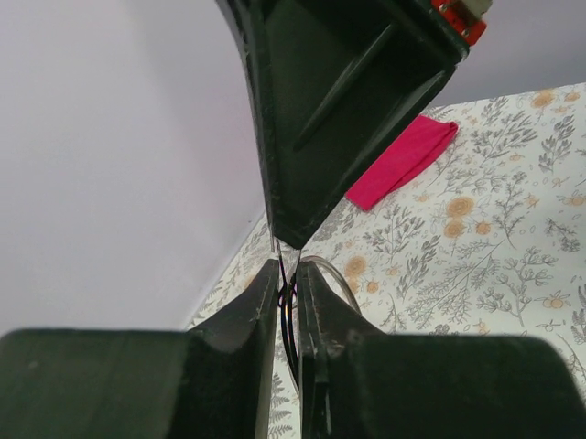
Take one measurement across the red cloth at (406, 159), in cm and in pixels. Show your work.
True size ≈ 21.0 cm
Edge pixels: (362, 207), (441, 122)
Size in pixels = √((441 − 362)² + (207 − 122)²) = 116 px
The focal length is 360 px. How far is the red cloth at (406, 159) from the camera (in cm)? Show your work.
Depth = focal length × true size ÷ size in pixels = 360 × 21.0 ÷ 116 = 65.2 cm
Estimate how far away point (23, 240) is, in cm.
59.6
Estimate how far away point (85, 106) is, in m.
0.63
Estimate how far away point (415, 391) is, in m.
0.03
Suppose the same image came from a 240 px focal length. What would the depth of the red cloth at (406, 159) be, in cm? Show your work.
Depth = focal length × true size ÷ size in pixels = 240 × 21.0 ÷ 116 = 43.4 cm
